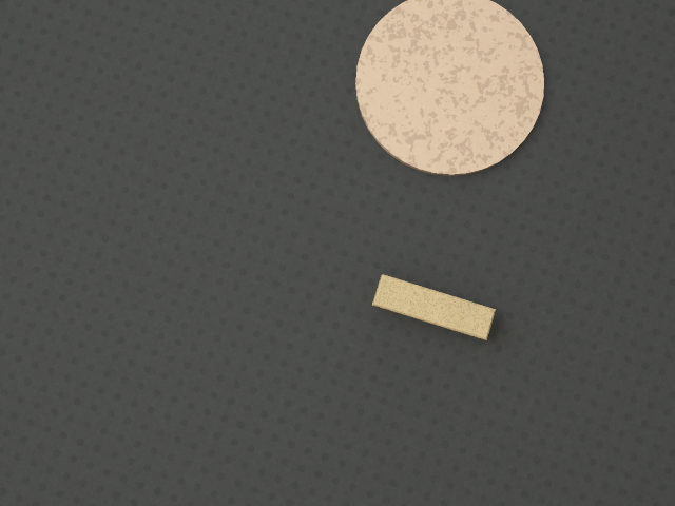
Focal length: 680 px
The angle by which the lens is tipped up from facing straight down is 5 degrees.
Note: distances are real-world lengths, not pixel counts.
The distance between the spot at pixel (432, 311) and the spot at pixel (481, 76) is 0.131 m.
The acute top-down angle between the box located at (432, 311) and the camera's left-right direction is 17 degrees.
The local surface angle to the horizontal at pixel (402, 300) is 0 degrees.
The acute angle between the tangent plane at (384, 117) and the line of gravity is 90 degrees.
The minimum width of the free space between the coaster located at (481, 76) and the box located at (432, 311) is 0.060 m.
